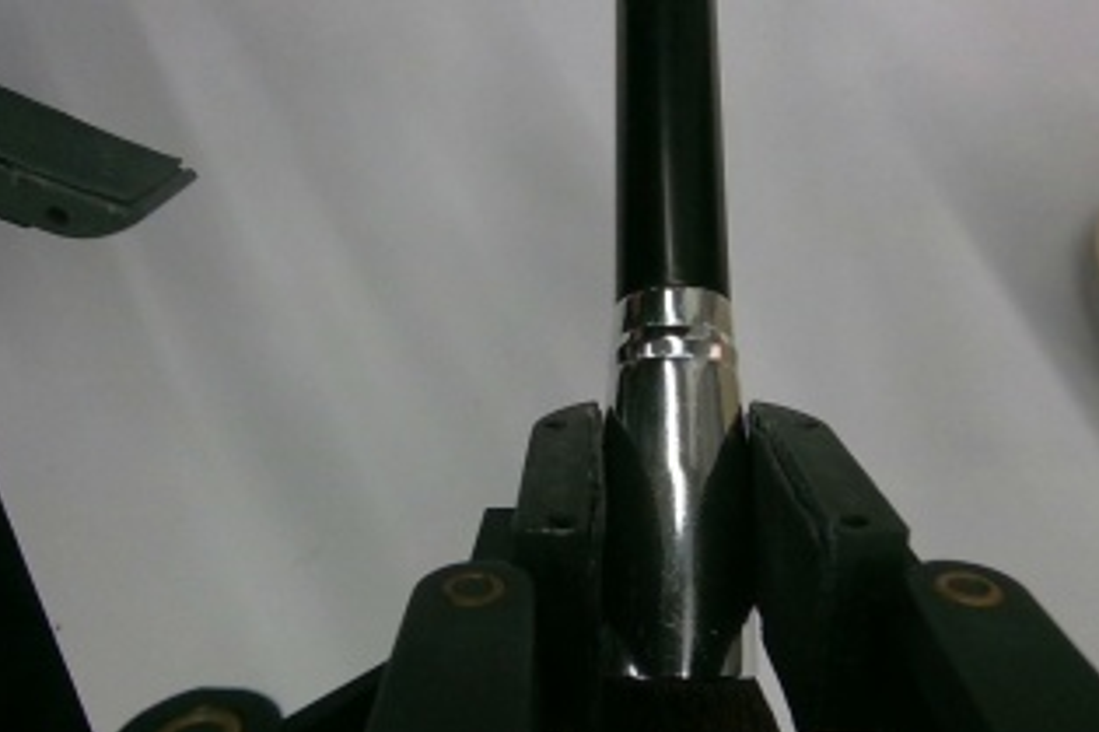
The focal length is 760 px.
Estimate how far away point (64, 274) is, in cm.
21.6
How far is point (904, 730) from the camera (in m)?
0.067
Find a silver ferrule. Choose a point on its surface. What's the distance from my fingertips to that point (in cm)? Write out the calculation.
Where the fingertips would meet: at (667, 464), depth ~ 11.2 cm
Silver ferrule: at (677, 572), depth ~ 7.9 cm
Ahead = object depth - fingertip depth = 7.9 - 11.2 = -3.3 cm
Right of the fingertips ~ -0.2 cm
Down from the fingertips ~ 0.9 cm
Distance = sqrt(ahead**2 + right**2 + down**2) = sqrt((-3.3)**2 + (-0.2)**2 + 0.9**2) = 3.4 cm
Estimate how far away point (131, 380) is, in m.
0.211
